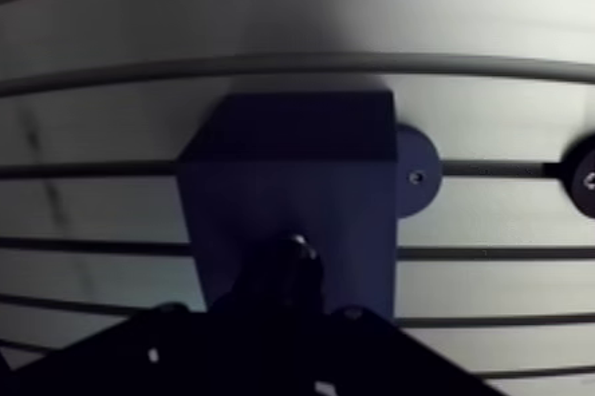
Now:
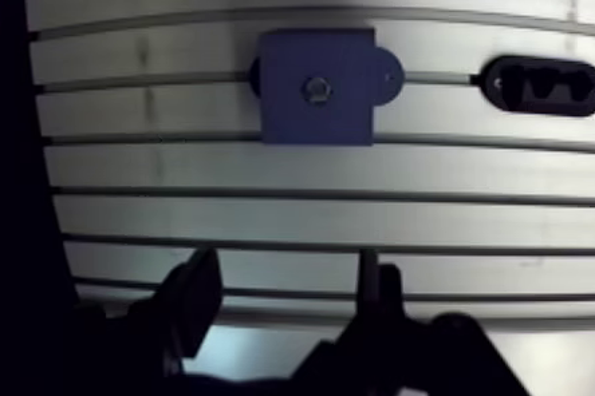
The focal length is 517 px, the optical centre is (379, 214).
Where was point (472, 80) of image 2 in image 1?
[547, 171]
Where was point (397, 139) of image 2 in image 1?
[433, 254]
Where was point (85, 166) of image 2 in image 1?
out of view
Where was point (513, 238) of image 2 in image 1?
[578, 358]
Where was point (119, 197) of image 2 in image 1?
[49, 310]
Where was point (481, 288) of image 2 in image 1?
out of view
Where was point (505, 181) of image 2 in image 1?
[579, 298]
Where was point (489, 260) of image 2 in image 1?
[543, 381]
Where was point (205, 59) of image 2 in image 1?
[120, 142]
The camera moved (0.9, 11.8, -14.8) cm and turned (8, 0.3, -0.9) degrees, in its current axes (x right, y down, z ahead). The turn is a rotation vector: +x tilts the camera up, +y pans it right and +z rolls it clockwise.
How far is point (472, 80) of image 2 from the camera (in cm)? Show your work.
In image 1: (547, 171)
Lens distortion: too large to triangulate
Estimated depth ≈ 39.7 cm
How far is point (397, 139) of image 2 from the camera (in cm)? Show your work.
In image 1: (433, 254)
Lens distortion: small
Without the rotation = (433, 254) rotated by (-8, -0.3, 0.9) degrees = (430, 329)
Shift in y = 329 - 139 = 190 px
Pixels from centre = 329 - 214 = 115 px
Depth = (focal length · move down - pixels from centre · move ahead) / shift = (517 · 11.8 - 115 · (-14.8)) / 190 = (6100.6 - (-1702)) / 190 = 7802.6 / 190 = 41.1 cm
